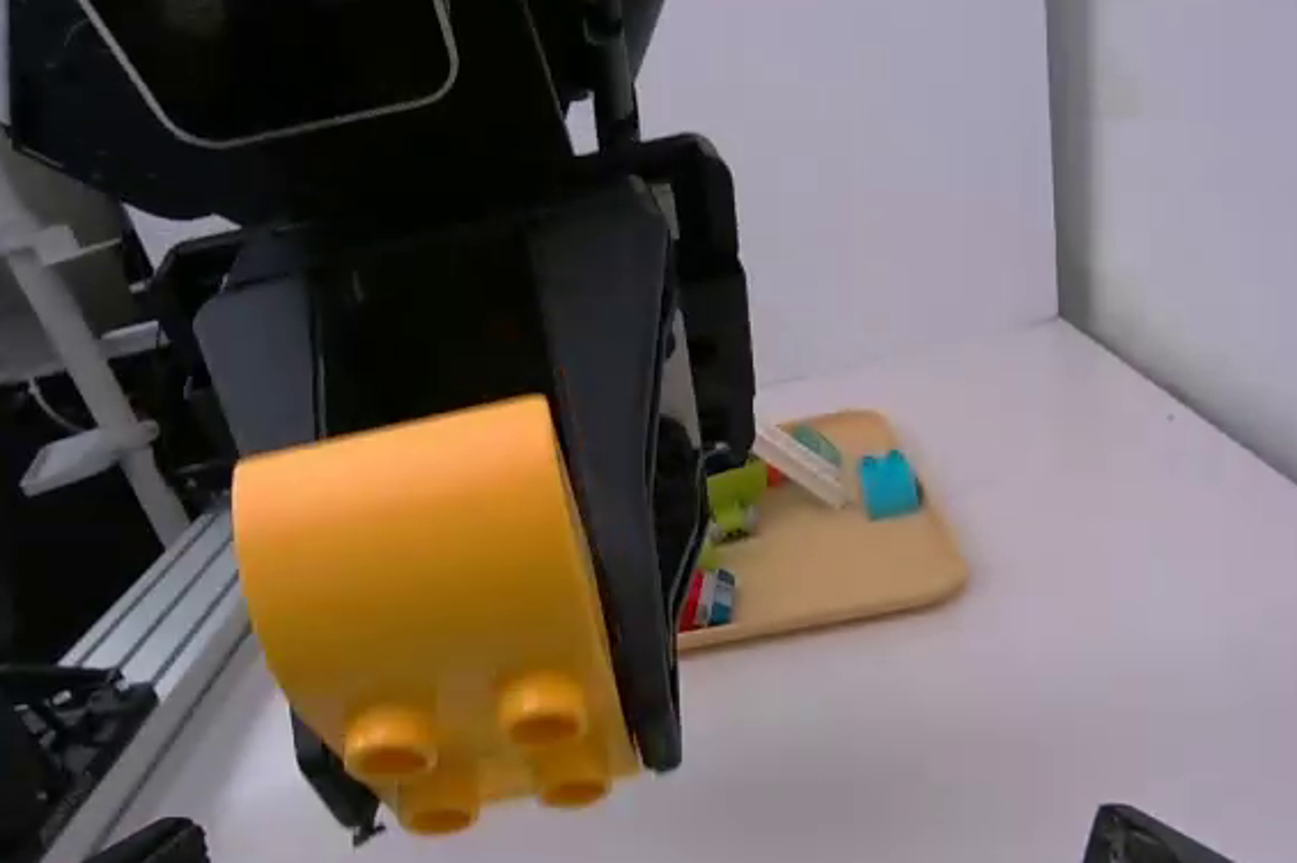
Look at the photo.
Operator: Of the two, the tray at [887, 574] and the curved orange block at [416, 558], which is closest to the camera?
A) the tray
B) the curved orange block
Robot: B
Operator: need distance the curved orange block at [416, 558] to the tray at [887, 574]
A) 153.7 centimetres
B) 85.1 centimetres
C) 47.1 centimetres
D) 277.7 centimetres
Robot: C
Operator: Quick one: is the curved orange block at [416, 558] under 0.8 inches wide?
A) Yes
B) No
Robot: B
